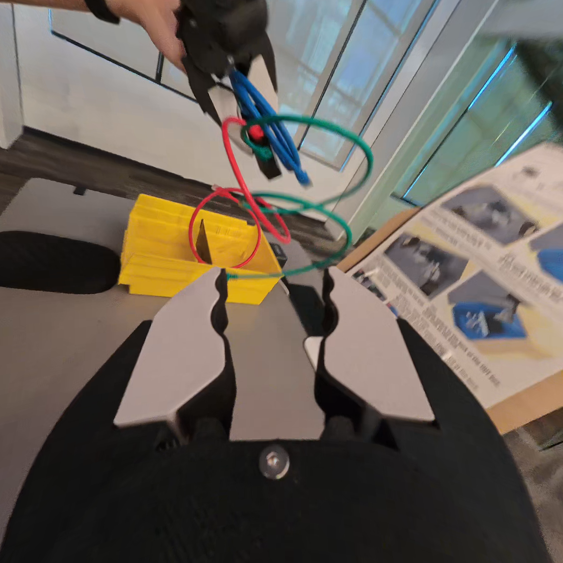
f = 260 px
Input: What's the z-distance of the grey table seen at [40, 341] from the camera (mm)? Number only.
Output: 334
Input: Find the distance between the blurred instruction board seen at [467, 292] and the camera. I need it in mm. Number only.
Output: 367
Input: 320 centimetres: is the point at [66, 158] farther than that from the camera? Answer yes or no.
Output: No
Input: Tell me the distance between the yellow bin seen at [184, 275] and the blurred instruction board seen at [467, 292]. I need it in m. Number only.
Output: 0.449
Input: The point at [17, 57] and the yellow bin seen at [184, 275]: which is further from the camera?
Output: point at [17, 57]
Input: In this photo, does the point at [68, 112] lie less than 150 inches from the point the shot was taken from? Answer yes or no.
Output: Yes
